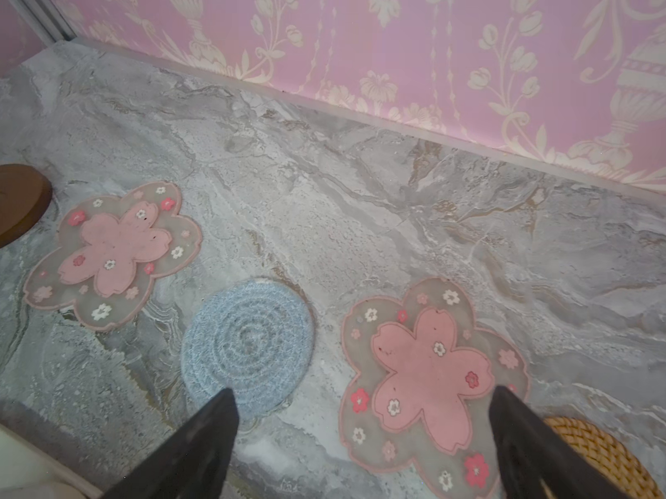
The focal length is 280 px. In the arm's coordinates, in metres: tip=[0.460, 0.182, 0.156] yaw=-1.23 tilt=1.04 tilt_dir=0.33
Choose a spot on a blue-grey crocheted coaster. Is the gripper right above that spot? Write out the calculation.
Blue-grey crocheted coaster: pixel (249, 338)
Where the gripper would land: (357, 422)
Gap right in the image ≈ -0.093 m
Gap up in the image ≈ 0.058 m
Image right, in the arm's axes = (cos(yaw), sin(yaw)) = (cos(-1.23), sin(-1.23)) = (0.334, -0.942)
Image up, in the arm's axes = (-sin(yaw), cos(yaw)) = (0.942, 0.334)
Move = gap right × image right + gap up × image up = -0.093 × (0.334, -0.942) + 0.058 × (0.942, 0.334) = (0.024, 0.107) m
Goal = tip + move = (0.460, 0.182) + (0.024, 0.107) = (0.484, 0.289) m
Distance to move = √(0.024² + 0.107²) = 0.110 m
Lined up (within 0.02 m)? 0.110 ≥ 0.02, so no
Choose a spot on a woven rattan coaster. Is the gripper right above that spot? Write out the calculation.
Woven rattan coaster: pixel (601, 449)
Where the gripper would land: (357, 422)
Gap right in the image ≈ 0.173 m
Gap up in the image ≈ -0.019 m
Image right, in the arm's axes = (cos(yaw), sin(yaw)) = (cos(-1.23), sin(-1.23)) = (0.334, -0.942)
Image up, in the arm's axes = (-sin(yaw), cos(yaw)) = (0.942, 0.334)
Move = gap right × image right + gap up × image up = 0.173 × (0.334, -0.942) + (-0.019) × (0.942, 0.334) = (0.040, -0.169) m
Goal = tip + move = (0.460, 0.182) + (0.040, -0.169) = (0.500, 0.013) m
Distance to move = √(0.040² + (-0.169)²) = 0.174 m
Lined up (within 0.02 m)? 0.174 ≥ 0.02, so no
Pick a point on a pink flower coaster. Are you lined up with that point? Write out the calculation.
Pink flower coaster: pixel (429, 362)
Where the gripper would land: (357, 422)
Gap right in the image ≈ 0.059 m
Gap up in the image ≈ 0.038 m
Image right, in the arm's axes = (cos(yaw), sin(yaw)) = (cos(-1.23), sin(-1.23)) = (0.334, -0.942)
Image up, in the arm's axes = (-sin(yaw), cos(yaw)) = (0.942, 0.334)
Move = gap right × image right + gap up × image up = 0.059 × (0.334, -0.942) + 0.038 × (0.942, 0.334) = (0.056, -0.043) m
Goal = tip + move = (0.460, 0.182) + (0.056, -0.043) = (0.516, 0.139) m
Distance to move = √(0.056² + (-0.043)²) = 0.071 m
Lined up (within 0.02 m)? 0.071 ≥ 0.02, so no
